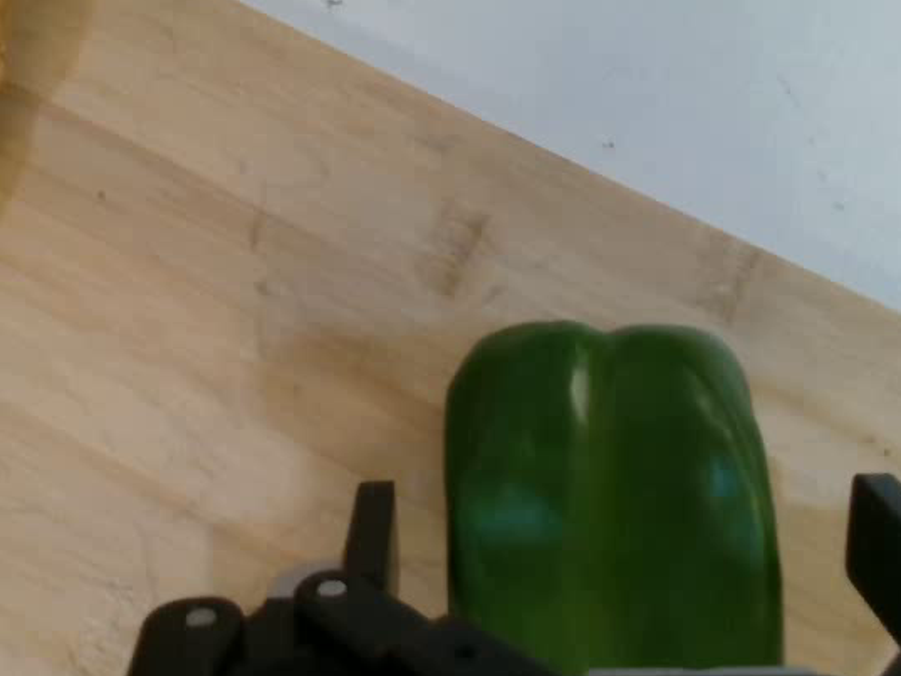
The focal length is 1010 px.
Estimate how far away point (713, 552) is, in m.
0.18
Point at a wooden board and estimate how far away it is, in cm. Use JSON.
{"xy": [217, 277], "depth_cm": 25.4}
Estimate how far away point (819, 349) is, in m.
0.25
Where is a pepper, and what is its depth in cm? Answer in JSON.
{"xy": [613, 510], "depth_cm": 18.6}
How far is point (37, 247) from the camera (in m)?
0.26
